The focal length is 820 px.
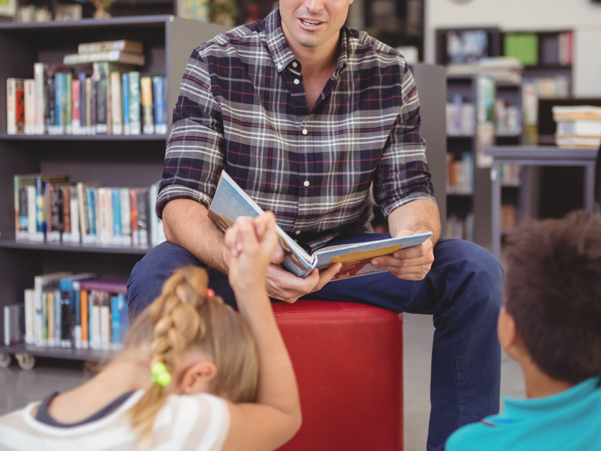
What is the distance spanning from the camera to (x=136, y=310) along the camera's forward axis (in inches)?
65.1

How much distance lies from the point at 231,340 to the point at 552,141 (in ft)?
15.6

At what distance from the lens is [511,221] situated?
6.65 meters

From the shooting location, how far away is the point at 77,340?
3196 millimetres

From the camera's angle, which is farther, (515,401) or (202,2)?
(202,2)

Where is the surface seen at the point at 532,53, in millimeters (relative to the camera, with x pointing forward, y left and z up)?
(8403, -2419, 1791)

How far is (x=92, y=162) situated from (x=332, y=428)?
203 cm

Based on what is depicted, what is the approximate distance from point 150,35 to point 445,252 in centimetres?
187

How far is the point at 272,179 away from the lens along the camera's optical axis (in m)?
1.90

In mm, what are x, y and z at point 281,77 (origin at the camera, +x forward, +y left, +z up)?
(1930, 45, 349)

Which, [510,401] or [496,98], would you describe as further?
[496,98]

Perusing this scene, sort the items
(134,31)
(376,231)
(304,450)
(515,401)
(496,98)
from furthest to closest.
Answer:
(496,98) > (376,231) > (134,31) > (304,450) > (515,401)

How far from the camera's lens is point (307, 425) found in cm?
170

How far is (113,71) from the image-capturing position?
122 inches

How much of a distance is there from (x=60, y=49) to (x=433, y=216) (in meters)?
2.07

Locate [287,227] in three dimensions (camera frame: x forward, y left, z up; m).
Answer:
(1.93, 0.03, -0.01)

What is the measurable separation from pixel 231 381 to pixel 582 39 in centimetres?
810

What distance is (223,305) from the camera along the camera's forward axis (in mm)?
1053

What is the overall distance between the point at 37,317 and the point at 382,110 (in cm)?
187

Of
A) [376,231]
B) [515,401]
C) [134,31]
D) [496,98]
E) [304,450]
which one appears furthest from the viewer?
[496,98]

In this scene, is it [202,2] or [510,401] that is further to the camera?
[202,2]

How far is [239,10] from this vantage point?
33.6 ft

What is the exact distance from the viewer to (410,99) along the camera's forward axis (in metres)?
2.01
